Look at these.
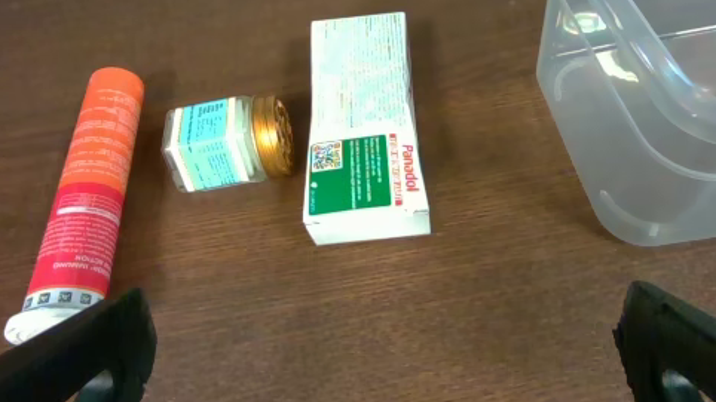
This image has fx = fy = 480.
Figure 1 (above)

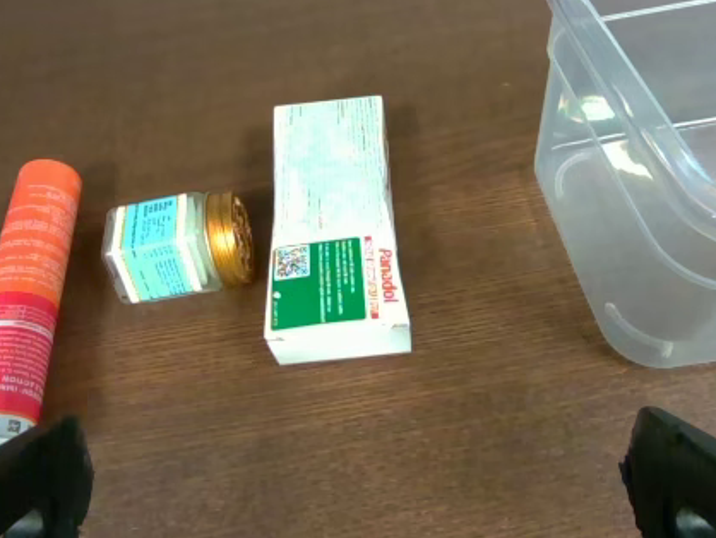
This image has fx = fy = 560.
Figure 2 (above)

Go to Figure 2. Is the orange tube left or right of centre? left
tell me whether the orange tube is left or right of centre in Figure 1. left
